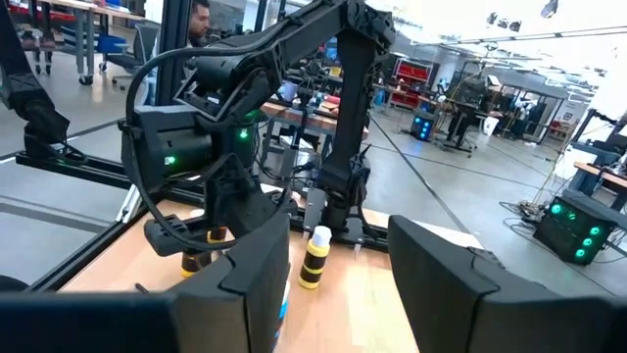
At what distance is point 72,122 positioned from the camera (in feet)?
9.57

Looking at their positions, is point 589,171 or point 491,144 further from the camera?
point 491,144

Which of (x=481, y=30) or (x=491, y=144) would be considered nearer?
(x=481, y=30)

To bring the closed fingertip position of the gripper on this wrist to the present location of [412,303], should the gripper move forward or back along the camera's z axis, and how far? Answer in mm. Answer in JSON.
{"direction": "back", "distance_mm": 24}

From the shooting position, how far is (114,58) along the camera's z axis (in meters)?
4.42

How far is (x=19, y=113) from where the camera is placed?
575 mm

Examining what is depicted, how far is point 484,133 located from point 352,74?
19.914 ft

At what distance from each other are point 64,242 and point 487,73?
5.92m

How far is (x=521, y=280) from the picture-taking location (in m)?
0.06

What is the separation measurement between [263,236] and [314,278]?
0.44 meters

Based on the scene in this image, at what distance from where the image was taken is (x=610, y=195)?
3098 millimetres

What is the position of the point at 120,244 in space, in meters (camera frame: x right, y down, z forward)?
(-0.298, 0.110, 0.492)

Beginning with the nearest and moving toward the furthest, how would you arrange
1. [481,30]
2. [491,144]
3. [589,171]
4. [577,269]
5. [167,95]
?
[167,95]
[577,269]
[589,171]
[481,30]
[491,144]

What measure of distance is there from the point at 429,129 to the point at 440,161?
83.0 cm

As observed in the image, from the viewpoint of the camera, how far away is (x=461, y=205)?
3.52 meters

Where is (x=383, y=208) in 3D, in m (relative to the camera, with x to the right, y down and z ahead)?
(0.668, 0.323, 2.981)

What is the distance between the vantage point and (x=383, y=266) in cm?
61.3

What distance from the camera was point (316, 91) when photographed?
6.736 feet

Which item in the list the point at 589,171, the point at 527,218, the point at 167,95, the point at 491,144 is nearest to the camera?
the point at 167,95

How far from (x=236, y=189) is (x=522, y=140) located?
631.4cm

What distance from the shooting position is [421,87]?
5524 millimetres

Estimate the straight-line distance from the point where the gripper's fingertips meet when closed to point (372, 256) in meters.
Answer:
0.56

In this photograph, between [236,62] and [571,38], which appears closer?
[236,62]

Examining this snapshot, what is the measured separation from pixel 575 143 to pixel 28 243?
4.69 m

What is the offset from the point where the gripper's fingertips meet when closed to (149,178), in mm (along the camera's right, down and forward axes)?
(-158, -14, 177)

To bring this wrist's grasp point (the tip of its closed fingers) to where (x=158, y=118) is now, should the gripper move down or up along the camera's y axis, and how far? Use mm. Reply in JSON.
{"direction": "up", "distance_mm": 68}

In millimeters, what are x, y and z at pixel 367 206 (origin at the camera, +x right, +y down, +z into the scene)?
(512, 299, 2928)
